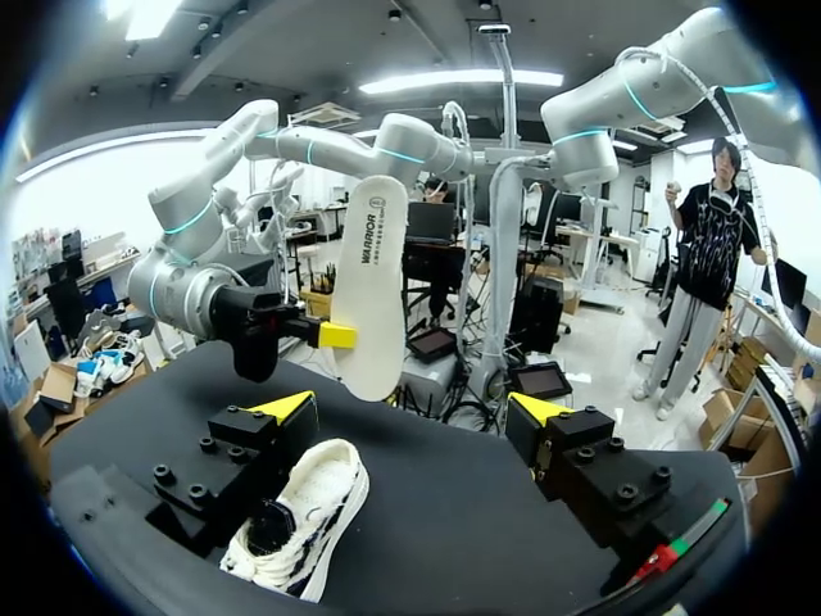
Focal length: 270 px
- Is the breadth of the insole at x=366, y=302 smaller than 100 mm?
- yes
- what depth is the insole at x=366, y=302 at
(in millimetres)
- 285 mm
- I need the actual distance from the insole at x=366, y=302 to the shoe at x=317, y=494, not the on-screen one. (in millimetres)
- 233 mm
